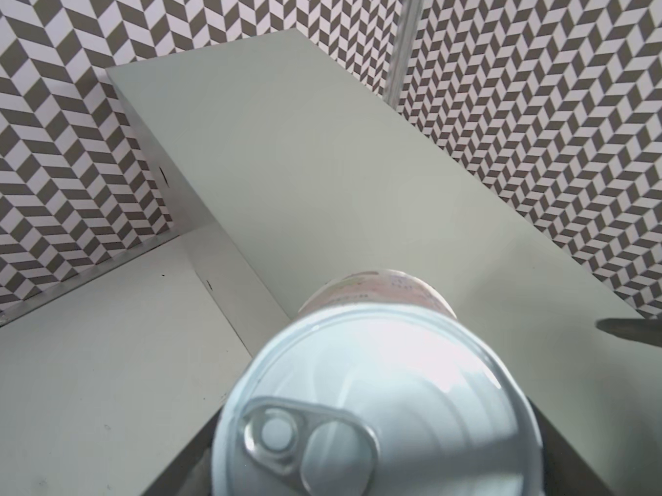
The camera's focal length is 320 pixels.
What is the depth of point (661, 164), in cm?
55.6
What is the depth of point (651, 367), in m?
0.229
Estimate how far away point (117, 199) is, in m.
0.520
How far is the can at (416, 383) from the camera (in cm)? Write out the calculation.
Real size ≈ 6.0 cm
Edge pixels: (237, 383), (515, 383)
Size in pixels = 515 − 237 = 278 px
Depth = focal length × real size / size in pixels = 320 × 6.0 / 278 = 6.9 cm
